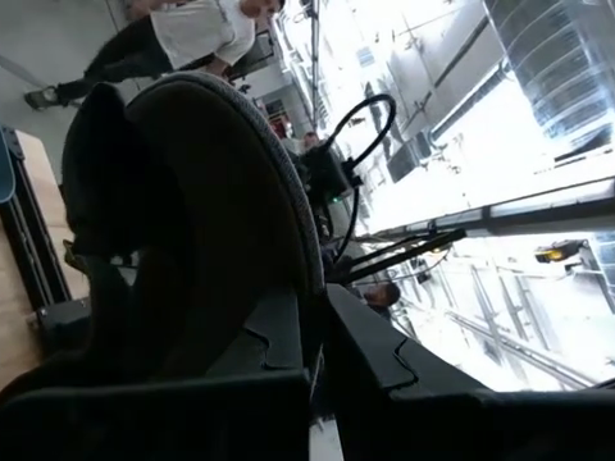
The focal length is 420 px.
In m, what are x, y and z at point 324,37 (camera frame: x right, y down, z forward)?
(0.197, -2.246, 4.848)

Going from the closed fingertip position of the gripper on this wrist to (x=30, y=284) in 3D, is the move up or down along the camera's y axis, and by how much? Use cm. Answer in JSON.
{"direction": "down", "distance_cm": 6.7}

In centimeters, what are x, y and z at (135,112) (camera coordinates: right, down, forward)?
(-5.9, -4.0, 13.9)

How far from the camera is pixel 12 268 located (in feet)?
2.05

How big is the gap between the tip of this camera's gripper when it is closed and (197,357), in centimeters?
5.6

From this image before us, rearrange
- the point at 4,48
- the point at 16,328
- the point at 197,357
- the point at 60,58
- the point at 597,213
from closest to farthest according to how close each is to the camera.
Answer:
the point at 197,357 → the point at 16,328 → the point at 597,213 → the point at 4,48 → the point at 60,58

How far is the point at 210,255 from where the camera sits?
0.440 feet

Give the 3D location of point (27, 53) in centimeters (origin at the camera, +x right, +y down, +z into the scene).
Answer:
(-191.1, -121.2, 273.9)

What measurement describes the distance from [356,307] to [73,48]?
14.272 feet

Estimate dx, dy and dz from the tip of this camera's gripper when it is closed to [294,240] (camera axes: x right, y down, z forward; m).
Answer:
(-0.009, -0.017, 0.002)

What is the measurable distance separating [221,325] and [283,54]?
5327mm

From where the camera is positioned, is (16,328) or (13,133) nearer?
(16,328)

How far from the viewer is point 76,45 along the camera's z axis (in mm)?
3645

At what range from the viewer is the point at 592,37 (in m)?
1.69

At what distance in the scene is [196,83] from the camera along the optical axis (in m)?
0.12

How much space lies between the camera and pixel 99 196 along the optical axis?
160 millimetres

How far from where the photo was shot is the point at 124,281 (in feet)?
0.54

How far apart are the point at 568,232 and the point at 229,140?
2.43 metres

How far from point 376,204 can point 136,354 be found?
15.696 feet

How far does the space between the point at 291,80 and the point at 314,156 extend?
16.016ft

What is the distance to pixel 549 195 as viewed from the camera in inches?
84.31

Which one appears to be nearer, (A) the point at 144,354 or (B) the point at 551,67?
(A) the point at 144,354

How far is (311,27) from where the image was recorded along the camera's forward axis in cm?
497.9

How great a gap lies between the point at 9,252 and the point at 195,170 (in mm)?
670

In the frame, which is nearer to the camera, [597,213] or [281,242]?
[281,242]

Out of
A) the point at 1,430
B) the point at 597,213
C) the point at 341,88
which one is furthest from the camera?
the point at 341,88

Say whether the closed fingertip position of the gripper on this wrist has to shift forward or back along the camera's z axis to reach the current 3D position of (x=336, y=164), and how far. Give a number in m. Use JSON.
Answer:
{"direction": "forward", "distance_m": 0.325}
